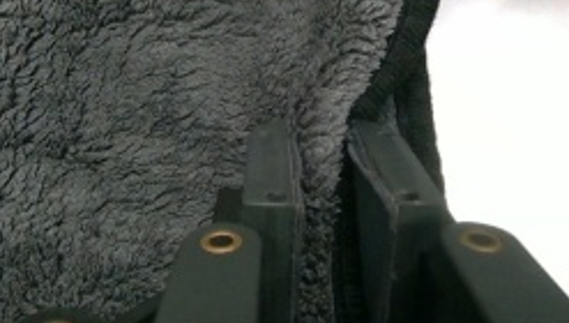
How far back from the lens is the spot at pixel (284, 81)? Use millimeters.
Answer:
103
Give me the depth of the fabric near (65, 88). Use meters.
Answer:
0.099
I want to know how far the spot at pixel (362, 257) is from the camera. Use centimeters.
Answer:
8.6
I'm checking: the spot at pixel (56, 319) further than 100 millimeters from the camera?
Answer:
Nope.
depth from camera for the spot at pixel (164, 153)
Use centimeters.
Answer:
9.7
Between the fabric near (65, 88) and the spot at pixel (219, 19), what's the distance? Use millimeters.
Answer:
36
